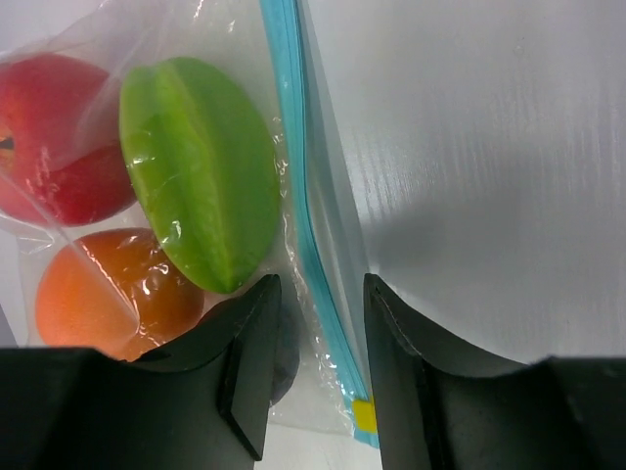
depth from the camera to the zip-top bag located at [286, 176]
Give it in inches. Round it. 6 in.
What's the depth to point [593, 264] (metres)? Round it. Depth: 0.11 m.
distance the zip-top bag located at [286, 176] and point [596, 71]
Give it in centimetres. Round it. Just about 11 cm.
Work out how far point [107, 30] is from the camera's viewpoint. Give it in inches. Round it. Estimated at 8 in.
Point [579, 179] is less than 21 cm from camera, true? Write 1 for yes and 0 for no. 1
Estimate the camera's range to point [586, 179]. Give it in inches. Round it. Its depth is about 4 in.
